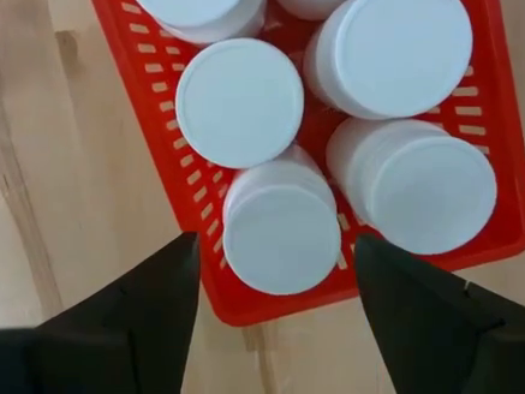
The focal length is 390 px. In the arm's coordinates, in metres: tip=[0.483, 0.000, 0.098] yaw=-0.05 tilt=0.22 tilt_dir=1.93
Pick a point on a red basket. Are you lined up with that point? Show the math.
Red basket: at (476, 115)
Spot straight below the gripper: (279, 241)
Offset right in the picture ≈ 0.065 m
Offset up in the picture ≈ 0.037 m
Picture right, in the arm's axes = (cos(yaw), sin(yaw)) = (cos(-0.05), sin(-0.05)) = (0.999, -0.050)
Picture up, in the arm's axes = (-sin(yaw), cos(yaw)) = (0.050, 0.999)
Move = offset right · picture right + offset up · picture up = 0.065 · (0.999, -0.050) + 0.037 · (0.050, 0.999) = (0.067, 0.034) m
Target = tip + move = (0.483, 0.000) + (0.067, 0.034) = (0.550, 0.034) m
Length of the move = √(0.067² + 0.034²) = 0.075 m
Lined up (within 0.02 m)? 0.075 ≥ 0.02, so no
